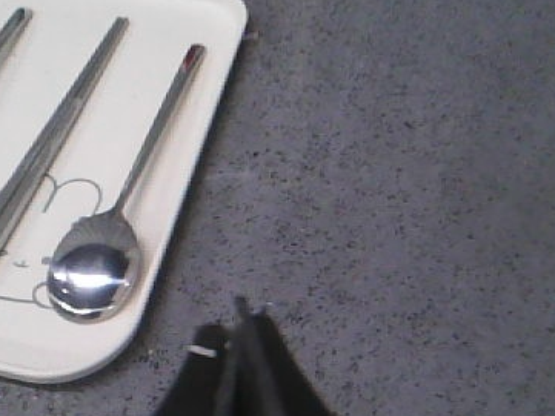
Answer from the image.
**Please report the distance between the lens and point (94, 51). [cm] Use a full sentence.**
Point (94, 51) sits 41.7cm from the camera.

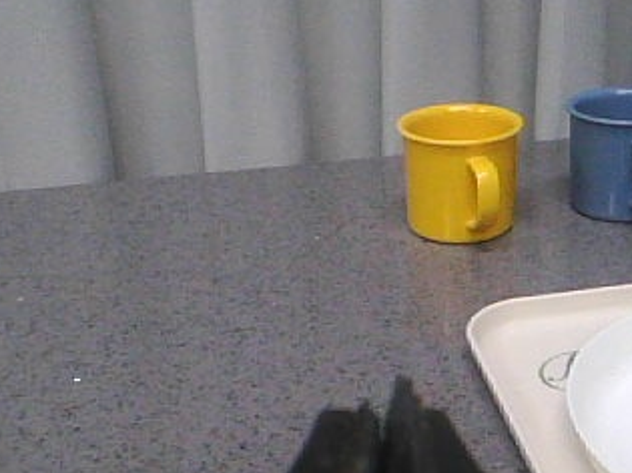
**Please report the distance between the lens and point (348, 323). [cm] Use a full sentence.**
Point (348, 323) sits 50.8cm from the camera.

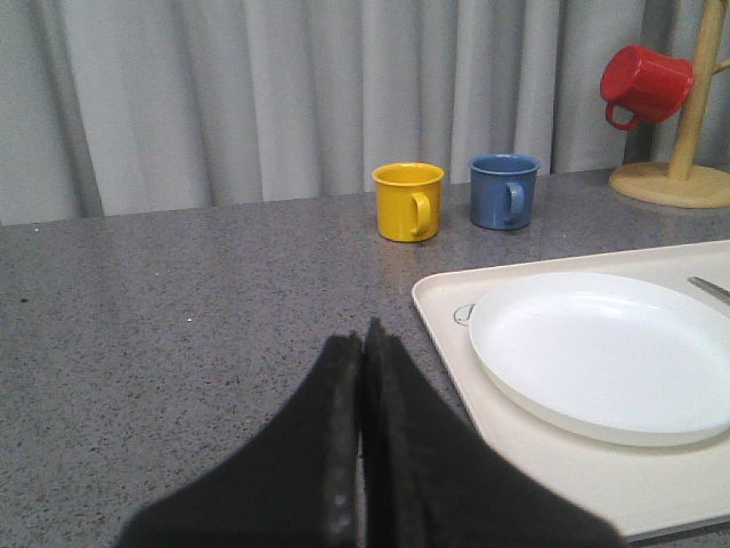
**Please report the distance between the lens and point (61, 281). [cm] Use a full sentence.**
Point (61, 281) sits 54.1cm from the camera.

